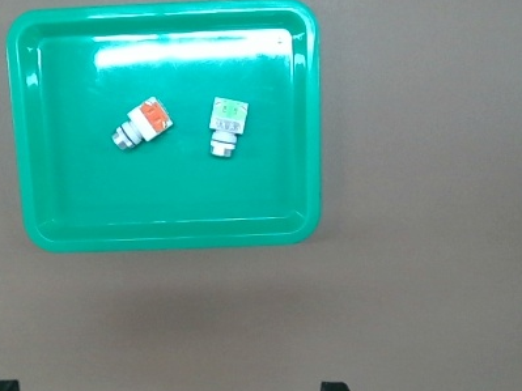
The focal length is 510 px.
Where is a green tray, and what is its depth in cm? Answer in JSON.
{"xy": [174, 217], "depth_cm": 59.0}
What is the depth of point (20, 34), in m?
0.53
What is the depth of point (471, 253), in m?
0.59
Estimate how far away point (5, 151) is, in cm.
58.1
